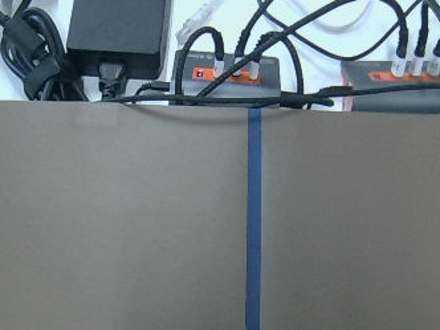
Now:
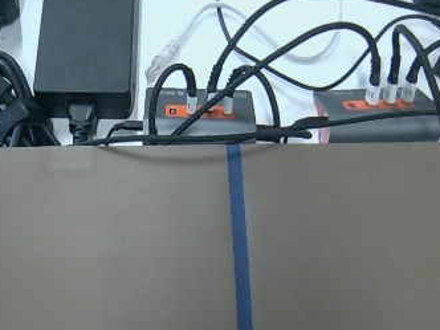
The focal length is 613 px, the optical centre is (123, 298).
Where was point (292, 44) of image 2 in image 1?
[320, 11]
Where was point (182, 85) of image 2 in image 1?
[210, 48]
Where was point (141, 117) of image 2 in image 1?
[168, 78]
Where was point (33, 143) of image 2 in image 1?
[63, 99]
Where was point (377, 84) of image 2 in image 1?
[403, 56]
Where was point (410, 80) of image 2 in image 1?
[436, 54]
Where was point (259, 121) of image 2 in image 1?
[284, 87]
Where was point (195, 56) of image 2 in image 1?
[225, 20]
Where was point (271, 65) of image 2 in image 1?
[299, 32]
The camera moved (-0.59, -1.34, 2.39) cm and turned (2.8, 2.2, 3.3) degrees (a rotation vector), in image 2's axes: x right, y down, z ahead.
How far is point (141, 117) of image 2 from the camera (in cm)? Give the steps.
In image 1: (168, 78)
Lens distortion: small
With the camera's turn undone = (168, 78) rotated by (-2.8, -2.2, -3.3) degrees = (132, 110)
Shift in x = 132 - 141 = -9 px, too small to triangulate
Depth ≈ 53.9 cm
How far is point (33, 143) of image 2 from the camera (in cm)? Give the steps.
In image 1: (63, 99)
Lens distortion: small
With the camera's turn undone = (63, 99) rotated by (-2.8, -2.2, -3.3) degrees = (30, 135)
Shift in y = 135 - 143 = -8 px, too small to triangulate
Depth ≈ 52.2 cm
